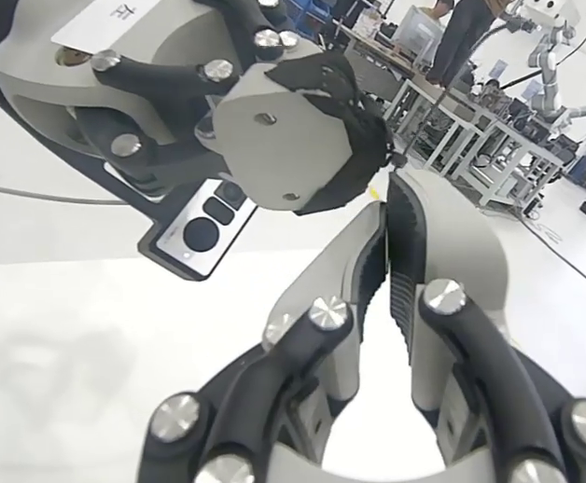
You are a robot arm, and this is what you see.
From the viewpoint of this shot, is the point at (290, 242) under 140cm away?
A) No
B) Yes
A

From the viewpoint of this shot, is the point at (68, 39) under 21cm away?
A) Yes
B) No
A

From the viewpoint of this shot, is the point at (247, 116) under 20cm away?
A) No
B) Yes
B

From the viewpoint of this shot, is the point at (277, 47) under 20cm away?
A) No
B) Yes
B

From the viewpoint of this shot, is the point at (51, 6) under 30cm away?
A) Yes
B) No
A

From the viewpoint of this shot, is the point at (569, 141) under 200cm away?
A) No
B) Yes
A

